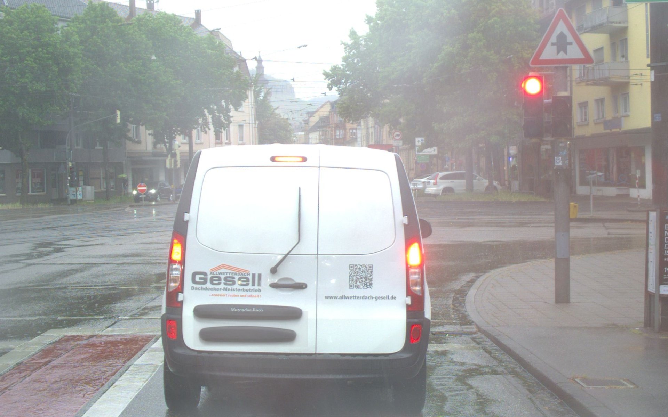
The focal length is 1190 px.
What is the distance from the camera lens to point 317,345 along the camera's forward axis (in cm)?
742

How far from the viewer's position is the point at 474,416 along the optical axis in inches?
304

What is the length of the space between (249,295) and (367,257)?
0.77 m

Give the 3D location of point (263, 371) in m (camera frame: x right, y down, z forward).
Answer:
(-0.42, 1.03, 7.35)

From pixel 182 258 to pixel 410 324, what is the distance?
150 cm

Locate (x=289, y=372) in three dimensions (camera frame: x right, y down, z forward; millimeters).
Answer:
(-266, 1041, 7422)

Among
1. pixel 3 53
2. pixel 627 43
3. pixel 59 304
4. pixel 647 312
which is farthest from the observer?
pixel 3 53

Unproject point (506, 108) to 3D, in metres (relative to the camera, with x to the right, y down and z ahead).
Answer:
(9.45, -5.14, 64.64)

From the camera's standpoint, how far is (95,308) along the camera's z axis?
740 cm

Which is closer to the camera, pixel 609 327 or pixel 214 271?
pixel 214 271

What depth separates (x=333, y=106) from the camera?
24.5 ft

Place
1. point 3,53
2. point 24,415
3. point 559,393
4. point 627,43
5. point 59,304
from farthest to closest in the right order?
point 3,53 > point 627,43 > point 559,393 > point 24,415 > point 59,304

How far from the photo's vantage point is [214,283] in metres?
7.41

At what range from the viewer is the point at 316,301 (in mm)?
7401

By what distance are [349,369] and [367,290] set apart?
0.50 m

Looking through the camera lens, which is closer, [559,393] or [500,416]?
[500,416]

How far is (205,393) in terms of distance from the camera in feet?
24.4

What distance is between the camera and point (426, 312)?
7486mm

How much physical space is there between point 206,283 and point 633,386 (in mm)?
3394

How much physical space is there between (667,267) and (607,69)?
3.81m

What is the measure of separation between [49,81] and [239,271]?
74715mm

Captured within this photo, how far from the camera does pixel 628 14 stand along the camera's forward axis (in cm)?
1223

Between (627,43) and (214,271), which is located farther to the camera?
(627,43)
